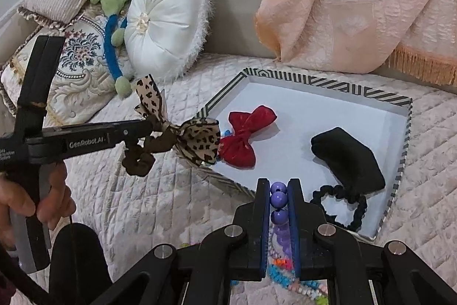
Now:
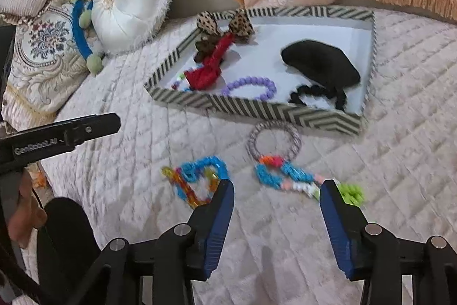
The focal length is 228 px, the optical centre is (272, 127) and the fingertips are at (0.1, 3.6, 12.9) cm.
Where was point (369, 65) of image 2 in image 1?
[397, 163]
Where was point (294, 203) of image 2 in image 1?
[297, 301]
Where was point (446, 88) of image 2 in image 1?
out of view
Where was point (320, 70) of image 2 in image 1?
[346, 167]
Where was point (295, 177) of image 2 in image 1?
[302, 281]
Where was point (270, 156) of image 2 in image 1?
[284, 258]
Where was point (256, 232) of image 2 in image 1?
out of view
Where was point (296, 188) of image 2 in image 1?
[301, 291]
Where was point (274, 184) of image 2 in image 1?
[283, 283]
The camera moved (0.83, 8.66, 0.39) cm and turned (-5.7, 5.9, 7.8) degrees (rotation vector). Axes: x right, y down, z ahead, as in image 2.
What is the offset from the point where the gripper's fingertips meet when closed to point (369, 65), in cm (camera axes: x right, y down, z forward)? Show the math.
Match in image 1: (397, 163)
Lens distortion: too large to triangulate
Depth by eye ≈ 26.9 cm
Right of the camera ≈ 12.5 cm
Down from the camera ≈ -8.1 cm
Offset = (right, down, depth) - fingertips = (12.5, -8.1, 26.9) - (0.1, 3.6, 12.9) = (12.4, -11.7, 14.0) cm
If I closed now, would that point be between the fingertips? no
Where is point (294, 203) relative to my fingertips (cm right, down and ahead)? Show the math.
Match in image 1: (297, 301)
Lens distortion: too large to triangulate
Depth by eye ≈ 20.0 cm
Right of the camera ≈ 1.9 cm
Down from the camera ≈ 6.9 cm
Offset = (right, down, depth) - fingertips = (1.9, 6.9, 20.0) - (0.1, 3.6, 12.9) = (1.8, 3.3, 7.1) cm
If I closed now, would that point be between the fingertips? no
